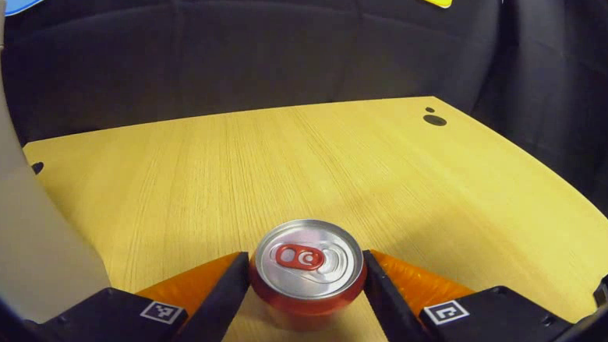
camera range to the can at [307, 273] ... 0.116 m
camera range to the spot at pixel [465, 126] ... 0.490 m
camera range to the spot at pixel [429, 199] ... 0.308 m
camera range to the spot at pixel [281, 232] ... 0.131 m
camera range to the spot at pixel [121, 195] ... 0.282 m
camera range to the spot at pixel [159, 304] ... 0.075 m
